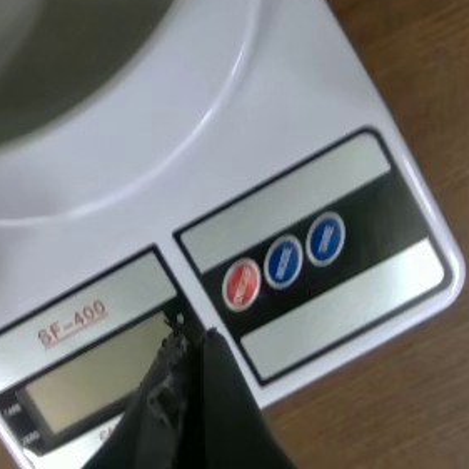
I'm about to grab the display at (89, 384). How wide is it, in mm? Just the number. 18
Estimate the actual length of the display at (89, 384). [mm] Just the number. 43
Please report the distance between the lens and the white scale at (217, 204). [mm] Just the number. 161
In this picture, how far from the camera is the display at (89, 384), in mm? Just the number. 166
